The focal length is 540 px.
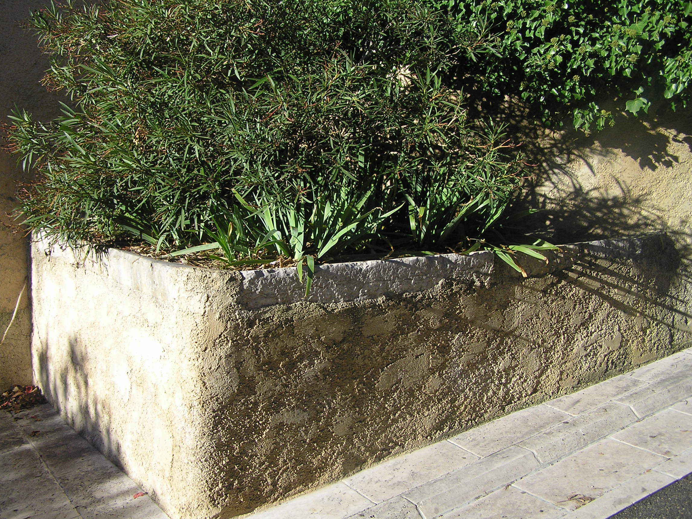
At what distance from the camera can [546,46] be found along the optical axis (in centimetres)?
437

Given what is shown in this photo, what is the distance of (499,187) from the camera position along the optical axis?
13.1 ft

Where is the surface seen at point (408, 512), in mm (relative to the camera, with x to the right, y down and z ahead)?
(338, 1362, 2910)

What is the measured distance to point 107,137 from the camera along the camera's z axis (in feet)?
12.7

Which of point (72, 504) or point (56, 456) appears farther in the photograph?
point (56, 456)

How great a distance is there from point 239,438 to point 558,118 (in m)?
3.81

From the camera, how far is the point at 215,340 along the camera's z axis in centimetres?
279

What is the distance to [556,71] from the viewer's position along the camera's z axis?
4.47 metres

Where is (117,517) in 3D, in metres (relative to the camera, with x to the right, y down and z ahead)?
(-1.31, 1.48, 3.10)

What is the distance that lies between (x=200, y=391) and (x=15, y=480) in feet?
6.04

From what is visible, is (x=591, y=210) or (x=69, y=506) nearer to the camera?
(x=69, y=506)

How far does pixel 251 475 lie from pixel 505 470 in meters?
1.54

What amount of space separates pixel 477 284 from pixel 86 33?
10.9 ft

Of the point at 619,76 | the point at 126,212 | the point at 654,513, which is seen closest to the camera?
the point at 654,513

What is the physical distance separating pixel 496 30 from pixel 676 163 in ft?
6.60

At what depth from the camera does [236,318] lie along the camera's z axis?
2809 millimetres

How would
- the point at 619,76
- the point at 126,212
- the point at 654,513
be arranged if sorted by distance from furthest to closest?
the point at 619,76 → the point at 126,212 → the point at 654,513

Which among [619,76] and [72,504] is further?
[619,76]

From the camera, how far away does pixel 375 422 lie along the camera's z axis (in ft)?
11.0

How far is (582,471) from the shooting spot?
3.37m

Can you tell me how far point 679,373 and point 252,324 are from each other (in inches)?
149

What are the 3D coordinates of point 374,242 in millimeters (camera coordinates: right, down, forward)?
(209, -126, 3918)

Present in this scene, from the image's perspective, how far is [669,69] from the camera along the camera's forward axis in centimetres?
428
